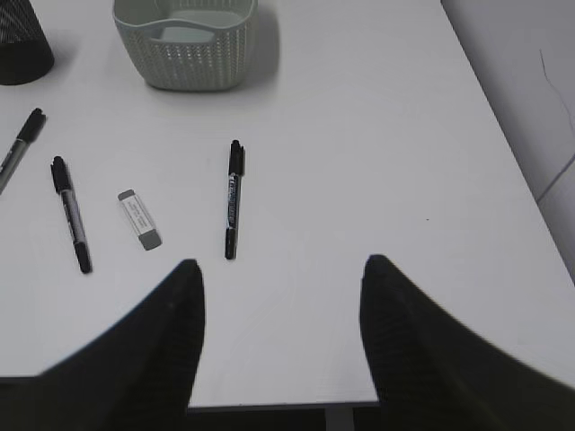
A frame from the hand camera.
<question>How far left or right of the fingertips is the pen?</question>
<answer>Roughly 4.4 centimetres to the left.</answer>
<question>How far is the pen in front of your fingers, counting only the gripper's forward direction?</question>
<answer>I'd say 27.4 centimetres.</answer>
